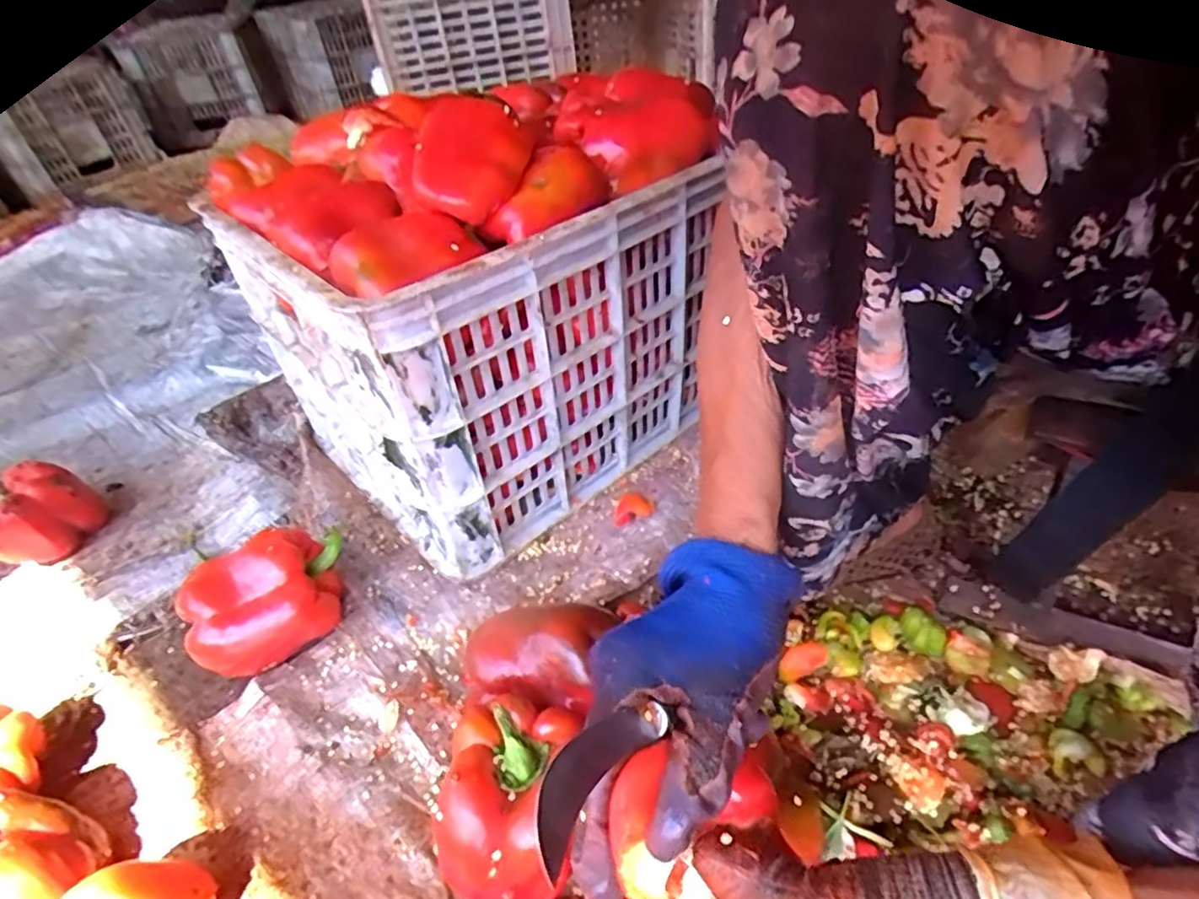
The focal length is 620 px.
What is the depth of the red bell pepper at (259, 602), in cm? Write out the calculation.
Edges: (174, 602), (342, 602)
True size ≈ 14.1 cm
Apparent size = 342 - 174 = 168 px
Depth = focal length · true size / apparent size = 620 · 14.1 / 168 = 52.0 cm
